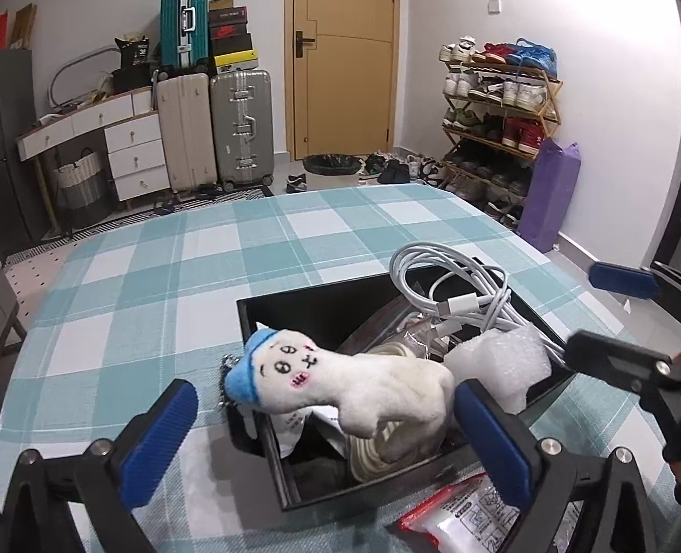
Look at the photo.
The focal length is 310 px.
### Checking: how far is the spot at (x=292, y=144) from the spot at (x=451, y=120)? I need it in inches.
About 48.1 inches

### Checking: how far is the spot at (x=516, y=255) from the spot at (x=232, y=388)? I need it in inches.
About 16.0 inches

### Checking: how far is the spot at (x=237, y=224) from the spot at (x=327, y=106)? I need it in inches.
About 83.5 inches

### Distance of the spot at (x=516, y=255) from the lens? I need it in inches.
About 15.0 inches

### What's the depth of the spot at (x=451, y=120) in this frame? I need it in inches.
About 59.9 inches

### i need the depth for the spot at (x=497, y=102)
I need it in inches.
About 46.4 inches

